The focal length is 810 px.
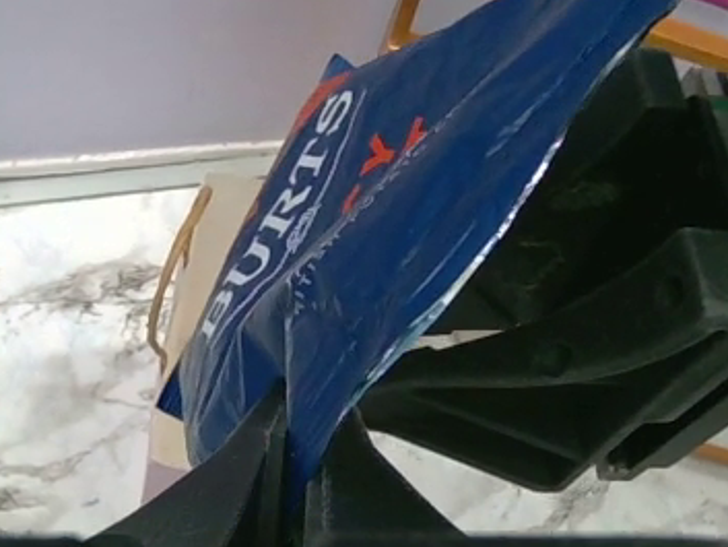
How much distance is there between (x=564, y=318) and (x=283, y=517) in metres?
0.118

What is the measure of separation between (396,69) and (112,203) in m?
0.509

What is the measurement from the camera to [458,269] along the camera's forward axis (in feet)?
0.342

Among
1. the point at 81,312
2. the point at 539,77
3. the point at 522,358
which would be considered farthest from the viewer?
the point at 81,312

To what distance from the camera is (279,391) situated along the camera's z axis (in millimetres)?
124

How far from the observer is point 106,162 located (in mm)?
638

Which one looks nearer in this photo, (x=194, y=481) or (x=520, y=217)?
(x=194, y=481)

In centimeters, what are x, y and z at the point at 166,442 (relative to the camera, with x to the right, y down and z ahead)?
(-8.2, 6.9, 32.8)

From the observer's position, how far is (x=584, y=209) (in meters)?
0.204

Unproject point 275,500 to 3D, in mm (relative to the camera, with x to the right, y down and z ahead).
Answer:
(-10, 25, 90)

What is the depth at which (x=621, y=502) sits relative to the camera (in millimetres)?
597

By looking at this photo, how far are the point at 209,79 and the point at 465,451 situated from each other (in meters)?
0.451

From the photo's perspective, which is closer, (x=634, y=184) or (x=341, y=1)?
(x=634, y=184)

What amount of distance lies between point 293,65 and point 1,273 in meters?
0.264

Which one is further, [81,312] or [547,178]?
[81,312]

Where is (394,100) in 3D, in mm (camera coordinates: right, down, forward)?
(5, -31, 145)

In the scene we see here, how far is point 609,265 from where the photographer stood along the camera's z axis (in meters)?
0.216

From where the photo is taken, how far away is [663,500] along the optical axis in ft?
1.987

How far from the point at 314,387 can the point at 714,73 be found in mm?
139

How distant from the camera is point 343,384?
107 millimetres

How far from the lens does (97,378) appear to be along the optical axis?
0.548 metres

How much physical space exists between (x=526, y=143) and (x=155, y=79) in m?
0.527

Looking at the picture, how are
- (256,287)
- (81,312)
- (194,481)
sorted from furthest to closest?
(81,312) > (256,287) > (194,481)
